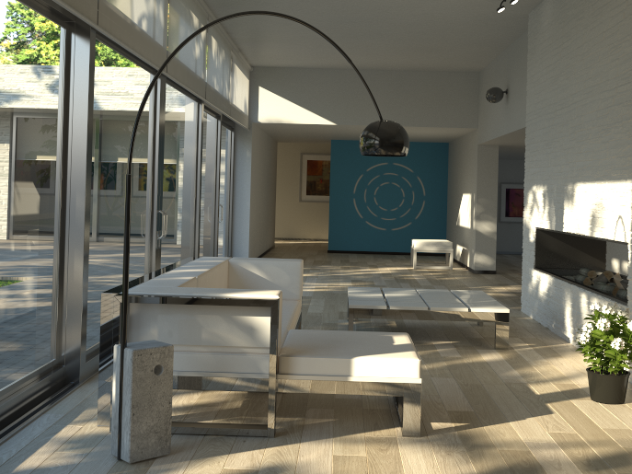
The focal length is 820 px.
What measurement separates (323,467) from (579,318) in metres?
3.49

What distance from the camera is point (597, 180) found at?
591 cm

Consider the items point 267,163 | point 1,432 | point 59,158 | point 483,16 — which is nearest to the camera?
point 1,432

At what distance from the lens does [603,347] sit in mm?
4603

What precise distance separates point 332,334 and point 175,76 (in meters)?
3.34

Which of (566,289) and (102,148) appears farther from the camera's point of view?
(566,289)

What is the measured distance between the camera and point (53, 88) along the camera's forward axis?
4527 millimetres

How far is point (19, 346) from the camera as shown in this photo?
4.23 meters

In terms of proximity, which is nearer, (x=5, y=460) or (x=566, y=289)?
(x=5, y=460)

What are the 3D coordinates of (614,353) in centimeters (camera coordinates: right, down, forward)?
(167, 65, 460)

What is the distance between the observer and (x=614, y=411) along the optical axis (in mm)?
4496

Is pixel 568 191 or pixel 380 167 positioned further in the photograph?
pixel 380 167

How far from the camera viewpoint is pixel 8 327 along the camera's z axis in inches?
161

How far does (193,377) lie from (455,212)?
36.2 ft

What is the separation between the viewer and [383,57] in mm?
11128

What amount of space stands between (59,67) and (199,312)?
1724 mm

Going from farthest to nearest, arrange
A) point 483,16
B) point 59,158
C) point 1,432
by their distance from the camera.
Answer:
point 483,16 → point 59,158 → point 1,432

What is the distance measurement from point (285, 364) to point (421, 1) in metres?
4.98

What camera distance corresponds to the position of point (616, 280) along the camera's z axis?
6.43 metres

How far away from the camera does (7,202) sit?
3.99 m

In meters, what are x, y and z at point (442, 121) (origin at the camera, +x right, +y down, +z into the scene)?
(1.91, -1.76, 12.25)

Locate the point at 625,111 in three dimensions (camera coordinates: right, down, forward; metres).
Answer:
(2.05, -0.83, 5.33)

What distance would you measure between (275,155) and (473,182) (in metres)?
5.29
